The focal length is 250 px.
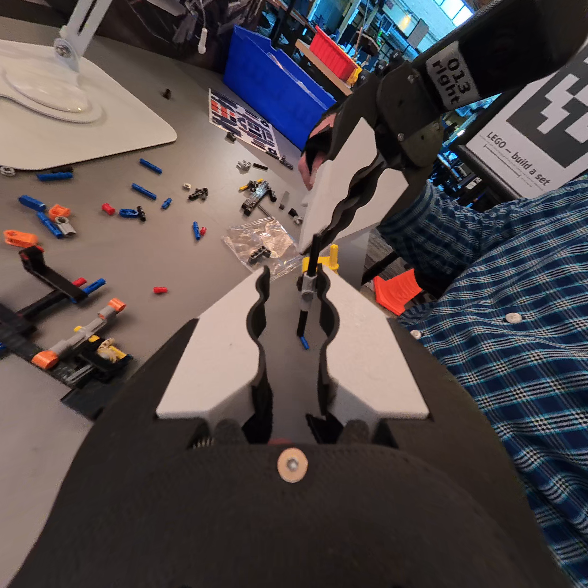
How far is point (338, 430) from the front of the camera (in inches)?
9.27

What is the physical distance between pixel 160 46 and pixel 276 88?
0.228 metres

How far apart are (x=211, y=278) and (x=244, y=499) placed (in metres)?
0.231

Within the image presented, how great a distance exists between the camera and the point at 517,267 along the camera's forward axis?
0.889ft

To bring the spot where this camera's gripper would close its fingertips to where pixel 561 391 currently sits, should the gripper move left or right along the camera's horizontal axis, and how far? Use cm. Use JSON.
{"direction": "right", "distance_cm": 18.4}

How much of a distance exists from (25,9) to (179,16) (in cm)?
23.3

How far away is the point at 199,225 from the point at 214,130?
9.97 inches

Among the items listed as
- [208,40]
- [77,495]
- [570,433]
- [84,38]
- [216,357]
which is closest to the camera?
[77,495]

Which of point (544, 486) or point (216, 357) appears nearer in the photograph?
point (216, 357)

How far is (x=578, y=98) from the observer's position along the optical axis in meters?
0.441

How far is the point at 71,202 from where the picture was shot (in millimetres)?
216

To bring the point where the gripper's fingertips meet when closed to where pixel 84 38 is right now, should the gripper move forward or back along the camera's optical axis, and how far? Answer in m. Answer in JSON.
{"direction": "forward", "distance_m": 0.129}

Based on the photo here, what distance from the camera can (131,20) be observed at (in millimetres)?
406

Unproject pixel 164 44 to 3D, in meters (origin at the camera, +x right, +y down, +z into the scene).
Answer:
(-0.246, -0.472, 0.467)

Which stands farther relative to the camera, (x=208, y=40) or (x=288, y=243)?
(x=208, y=40)

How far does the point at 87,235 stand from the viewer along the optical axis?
0.683 feet

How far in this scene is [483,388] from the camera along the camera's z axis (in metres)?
0.202

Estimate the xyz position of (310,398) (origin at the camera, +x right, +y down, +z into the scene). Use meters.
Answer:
(0.016, 0.103, 0.243)

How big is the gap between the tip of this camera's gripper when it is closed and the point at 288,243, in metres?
0.223

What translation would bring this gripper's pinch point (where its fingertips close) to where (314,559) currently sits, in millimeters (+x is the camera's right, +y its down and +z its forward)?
(3, 57, -113)

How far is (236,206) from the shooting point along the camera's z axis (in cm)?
34.8

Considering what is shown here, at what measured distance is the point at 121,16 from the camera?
15.48 inches

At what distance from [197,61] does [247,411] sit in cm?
74.3

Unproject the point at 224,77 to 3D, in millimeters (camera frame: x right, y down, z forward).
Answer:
(-161, -503, 573)

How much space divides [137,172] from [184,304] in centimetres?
17.6

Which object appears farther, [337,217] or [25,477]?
[337,217]

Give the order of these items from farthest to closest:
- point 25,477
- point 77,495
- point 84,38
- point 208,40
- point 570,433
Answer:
point 208,40, point 84,38, point 570,433, point 25,477, point 77,495
